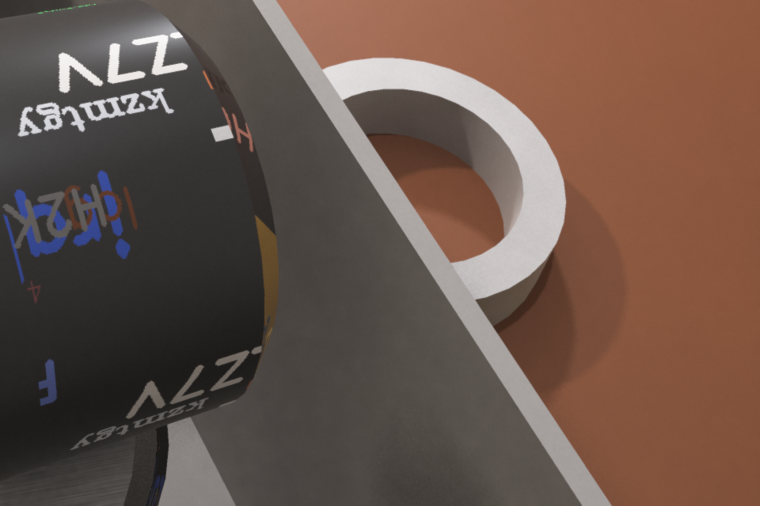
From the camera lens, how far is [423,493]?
252 millimetres

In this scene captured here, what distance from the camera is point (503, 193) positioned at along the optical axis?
17.98 inches

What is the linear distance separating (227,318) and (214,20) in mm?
87

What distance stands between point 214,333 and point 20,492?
7.7 cm

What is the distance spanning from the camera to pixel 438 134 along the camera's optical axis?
46.8 cm

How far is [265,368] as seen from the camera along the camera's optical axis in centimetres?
31.2

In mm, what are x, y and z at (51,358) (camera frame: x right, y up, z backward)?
(-50, -16, -196)

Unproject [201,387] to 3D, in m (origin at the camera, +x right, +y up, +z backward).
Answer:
(-0.031, -0.023, -0.219)

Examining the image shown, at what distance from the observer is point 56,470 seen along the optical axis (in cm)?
26.3

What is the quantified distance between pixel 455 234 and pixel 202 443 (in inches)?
4.84

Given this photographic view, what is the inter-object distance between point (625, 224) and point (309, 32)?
141mm

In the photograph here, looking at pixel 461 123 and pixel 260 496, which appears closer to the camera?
pixel 260 496

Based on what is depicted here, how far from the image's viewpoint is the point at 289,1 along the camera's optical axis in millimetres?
502

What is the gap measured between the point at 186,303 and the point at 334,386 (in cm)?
7.7

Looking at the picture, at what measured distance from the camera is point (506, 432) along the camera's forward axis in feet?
0.71

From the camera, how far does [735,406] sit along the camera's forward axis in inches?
16.91

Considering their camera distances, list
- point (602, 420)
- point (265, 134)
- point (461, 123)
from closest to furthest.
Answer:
point (265, 134), point (602, 420), point (461, 123)

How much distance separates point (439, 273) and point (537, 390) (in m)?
0.20

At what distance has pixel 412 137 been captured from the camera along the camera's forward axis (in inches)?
18.61

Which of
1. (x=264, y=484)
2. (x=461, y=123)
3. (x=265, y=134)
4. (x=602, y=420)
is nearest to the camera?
(x=265, y=134)

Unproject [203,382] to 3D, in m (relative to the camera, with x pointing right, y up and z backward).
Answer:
(-0.030, -0.022, -0.218)

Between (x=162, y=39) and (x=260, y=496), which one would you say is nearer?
(x=162, y=39)
